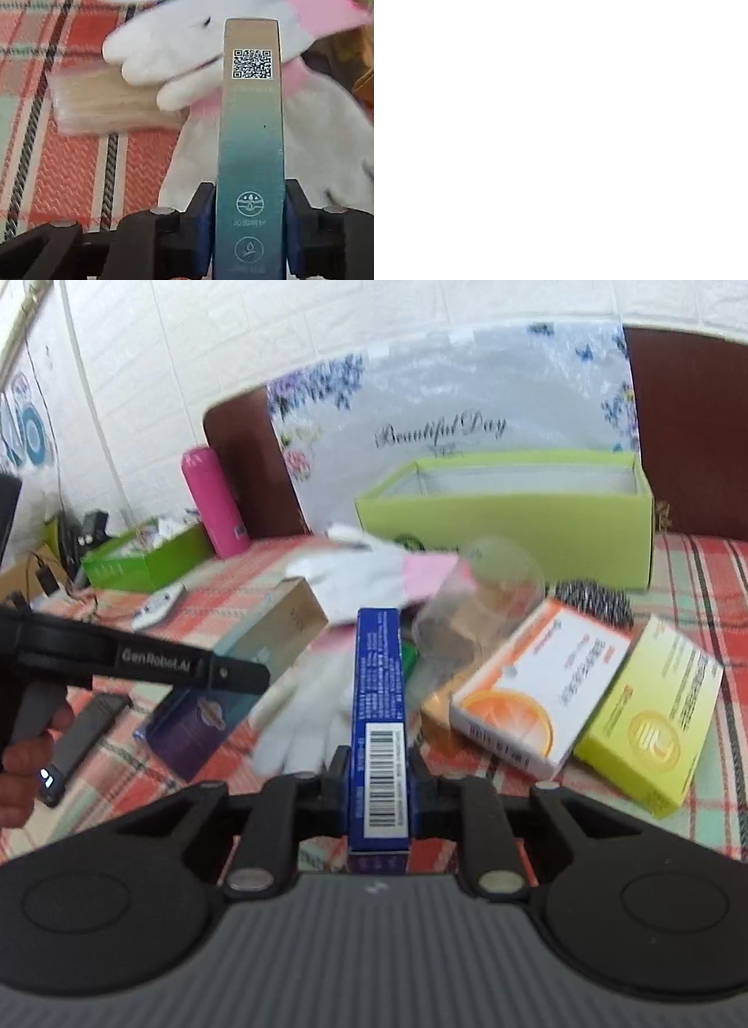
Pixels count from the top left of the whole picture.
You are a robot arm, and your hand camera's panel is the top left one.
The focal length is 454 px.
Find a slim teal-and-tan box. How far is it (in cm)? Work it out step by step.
Position in the image: (250, 131)
Edges: (217, 168), (284, 168)
Size in the image = 284 - 217 = 67 px
Real size ≈ 2.1 cm
Distance = focal length · real size / size in the image = 454 · 2.1 / 67 = 14.2 cm
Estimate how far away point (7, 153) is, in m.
0.232
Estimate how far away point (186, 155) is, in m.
0.230
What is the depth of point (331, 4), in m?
0.299
